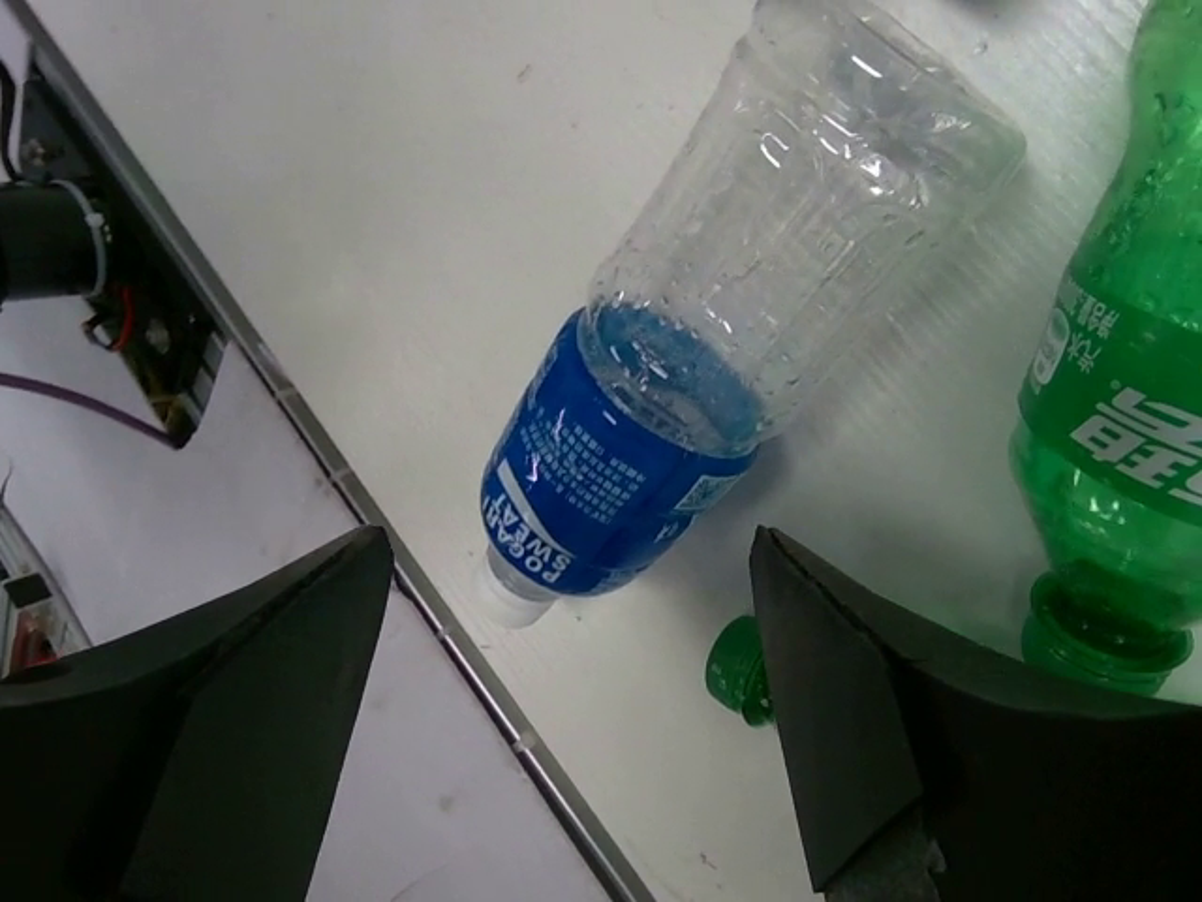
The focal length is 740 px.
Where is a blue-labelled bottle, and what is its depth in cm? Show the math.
Location: (795, 226)
Edges: (486, 532), (923, 47)
Size in pixels = √((923 - 486)² + (532 - 47)²) = 653 px
True size ≈ 17.1 cm
Depth = focal length × true size / size in pixels = 740 × 17.1 / 653 = 19.4 cm
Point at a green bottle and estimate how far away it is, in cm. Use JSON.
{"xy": [1109, 436], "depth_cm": 12.9}
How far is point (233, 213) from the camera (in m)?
0.358
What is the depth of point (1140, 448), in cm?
12.5
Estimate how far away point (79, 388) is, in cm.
53.2
